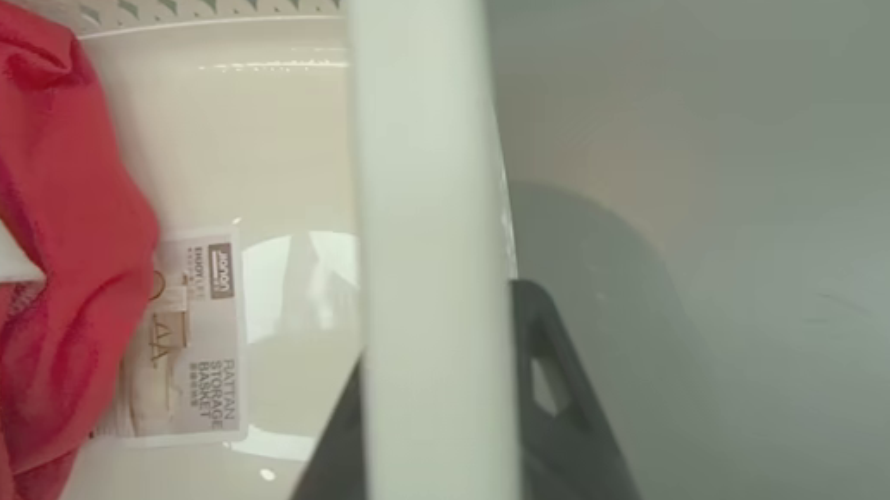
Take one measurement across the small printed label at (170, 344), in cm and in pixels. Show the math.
True span ~ 5.6 cm
Opposite edges: (170, 237), (170, 442)
Span in the image = 442 - 237 = 205 px
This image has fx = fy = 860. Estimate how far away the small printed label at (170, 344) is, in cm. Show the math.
Depth = focal length * true span / span in the image = 860 * 5.6 / 205 = 23.5 cm
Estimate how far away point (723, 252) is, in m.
0.205
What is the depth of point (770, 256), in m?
0.202
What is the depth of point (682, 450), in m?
0.203
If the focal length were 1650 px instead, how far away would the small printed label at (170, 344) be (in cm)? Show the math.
Depth = focal length * true span / span in the image = 1650 * 5.6 / 205 = 45.1 cm
